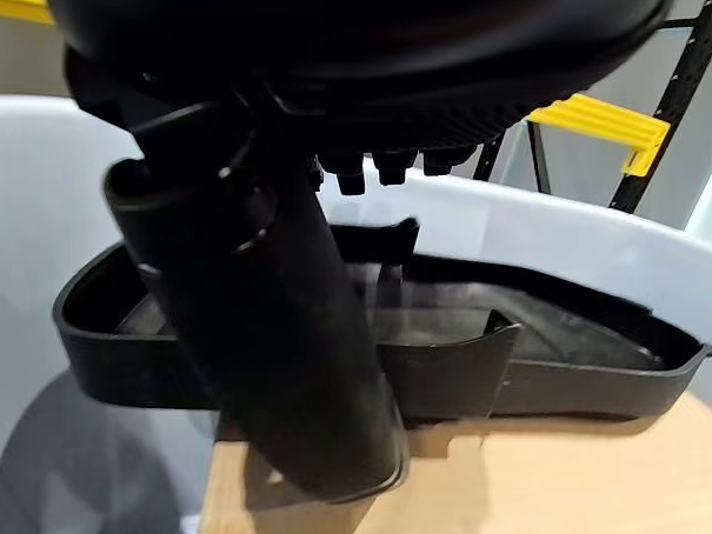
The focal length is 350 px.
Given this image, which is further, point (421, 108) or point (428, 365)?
point (428, 365)

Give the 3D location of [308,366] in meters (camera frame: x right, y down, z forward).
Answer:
(-0.010, 0.021, 0.074)

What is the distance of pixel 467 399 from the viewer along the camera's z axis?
11.3cm

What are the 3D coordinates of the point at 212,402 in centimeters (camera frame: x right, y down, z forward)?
(-4.5, 4.3, 11.1)

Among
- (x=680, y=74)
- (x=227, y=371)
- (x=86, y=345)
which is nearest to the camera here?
(x=227, y=371)

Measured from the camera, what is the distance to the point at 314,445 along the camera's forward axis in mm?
86

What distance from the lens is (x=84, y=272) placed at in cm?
13.3

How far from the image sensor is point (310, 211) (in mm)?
70

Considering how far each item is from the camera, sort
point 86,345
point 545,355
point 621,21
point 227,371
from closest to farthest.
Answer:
1. point 621,21
2. point 227,371
3. point 86,345
4. point 545,355

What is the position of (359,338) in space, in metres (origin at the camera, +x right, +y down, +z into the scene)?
(0.001, 0.017, 0.082)

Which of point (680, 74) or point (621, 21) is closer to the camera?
point (621, 21)

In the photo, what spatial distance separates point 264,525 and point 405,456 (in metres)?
0.04

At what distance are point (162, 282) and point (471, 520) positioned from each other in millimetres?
109

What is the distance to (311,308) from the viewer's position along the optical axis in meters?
0.07

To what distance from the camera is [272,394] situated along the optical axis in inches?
2.98

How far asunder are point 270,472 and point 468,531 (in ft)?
0.20

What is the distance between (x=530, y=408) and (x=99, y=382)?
0.476ft

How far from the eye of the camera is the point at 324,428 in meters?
0.08

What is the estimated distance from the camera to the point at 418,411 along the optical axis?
10.8cm

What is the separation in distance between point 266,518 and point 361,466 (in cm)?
3.3

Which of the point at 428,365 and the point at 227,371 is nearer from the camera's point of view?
the point at 227,371

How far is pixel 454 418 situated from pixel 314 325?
0.231ft

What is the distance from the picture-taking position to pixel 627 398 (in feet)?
0.46
